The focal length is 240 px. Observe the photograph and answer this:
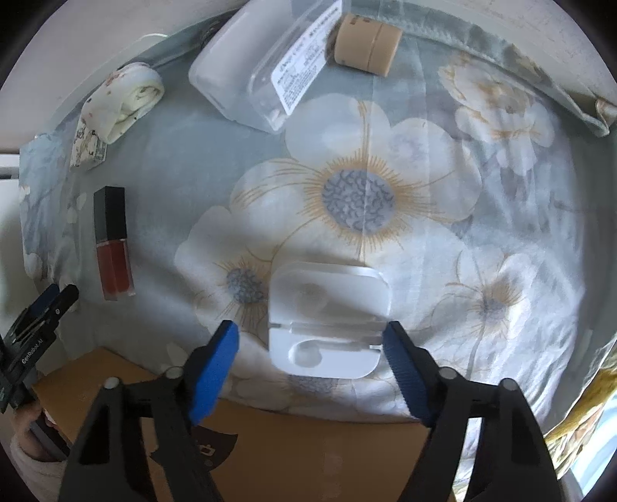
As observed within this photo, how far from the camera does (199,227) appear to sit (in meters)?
0.12

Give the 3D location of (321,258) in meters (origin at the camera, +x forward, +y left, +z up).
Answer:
(0.116, -0.006, 0.001)

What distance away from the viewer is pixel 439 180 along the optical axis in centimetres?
10.2

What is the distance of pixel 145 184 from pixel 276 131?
8.6cm

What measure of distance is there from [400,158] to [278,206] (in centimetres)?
6.5

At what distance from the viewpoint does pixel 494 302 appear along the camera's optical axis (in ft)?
0.36

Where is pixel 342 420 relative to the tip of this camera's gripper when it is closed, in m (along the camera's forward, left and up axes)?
(0.005, -0.022, -0.072)

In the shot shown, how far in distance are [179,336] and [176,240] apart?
0.202ft

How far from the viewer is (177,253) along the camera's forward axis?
12.1 cm

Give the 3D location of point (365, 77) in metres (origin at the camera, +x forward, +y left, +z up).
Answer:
(0.097, -0.031, 0.099)

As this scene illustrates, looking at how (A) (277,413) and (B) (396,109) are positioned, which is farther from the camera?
(A) (277,413)

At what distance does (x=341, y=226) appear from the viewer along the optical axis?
0.11m

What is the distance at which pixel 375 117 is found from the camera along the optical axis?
0.10 meters

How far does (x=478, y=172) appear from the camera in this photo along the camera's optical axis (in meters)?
0.10

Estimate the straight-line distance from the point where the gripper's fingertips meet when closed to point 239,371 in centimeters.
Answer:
5.5

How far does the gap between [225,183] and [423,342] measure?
0.14 m

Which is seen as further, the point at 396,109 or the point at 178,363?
the point at 178,363

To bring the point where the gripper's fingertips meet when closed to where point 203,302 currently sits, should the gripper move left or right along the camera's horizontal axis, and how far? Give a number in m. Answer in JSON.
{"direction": "left", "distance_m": 0.061}

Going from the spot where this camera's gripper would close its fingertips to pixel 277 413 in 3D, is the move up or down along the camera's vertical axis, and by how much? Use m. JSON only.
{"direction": "down", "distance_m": 0.068}

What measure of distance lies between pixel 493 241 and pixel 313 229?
103mm

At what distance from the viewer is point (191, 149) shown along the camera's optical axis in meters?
0.11

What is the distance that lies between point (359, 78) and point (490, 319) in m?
0.16

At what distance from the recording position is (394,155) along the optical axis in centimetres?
10.4

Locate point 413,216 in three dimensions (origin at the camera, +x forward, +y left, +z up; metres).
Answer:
(0.109, -0.052, 0.022)
